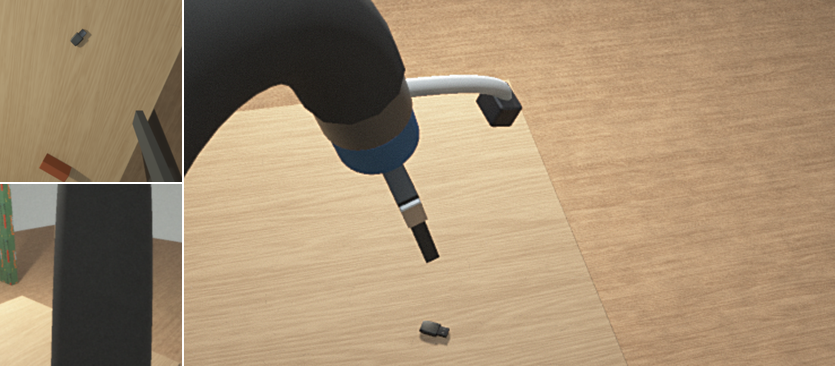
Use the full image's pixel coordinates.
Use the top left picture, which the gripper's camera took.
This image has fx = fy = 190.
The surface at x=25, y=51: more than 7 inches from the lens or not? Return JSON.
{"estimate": true}

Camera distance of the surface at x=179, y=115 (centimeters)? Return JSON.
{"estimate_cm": 111.6}

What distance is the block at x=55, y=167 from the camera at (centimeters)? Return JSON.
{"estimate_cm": 44.6}

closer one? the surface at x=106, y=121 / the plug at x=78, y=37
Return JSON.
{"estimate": "plug at x=78, y=37"}

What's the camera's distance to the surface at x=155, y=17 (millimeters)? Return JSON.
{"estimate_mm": 331}

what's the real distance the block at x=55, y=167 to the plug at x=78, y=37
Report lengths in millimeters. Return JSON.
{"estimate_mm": 310}

